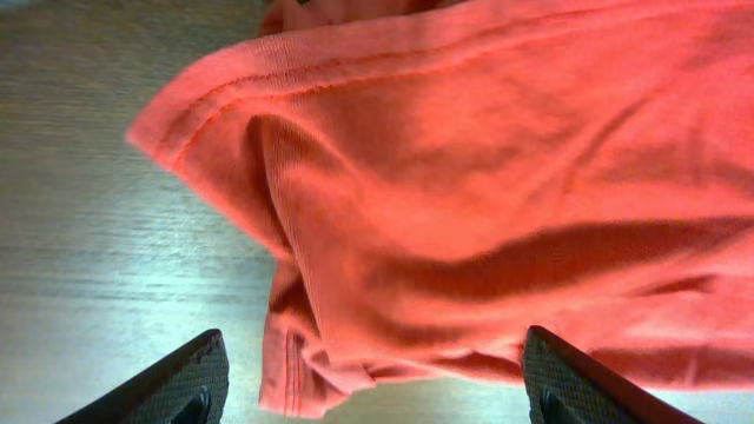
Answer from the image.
left-right and up-down from the tool axis to the wrinkled orange cloth located at (475, 157) = 3.6 centimeters right, then 2.9 centimeters up
fingertips to the wrinkled orange cloth located at (475, 157) along approach axis = 6.2 centimeters
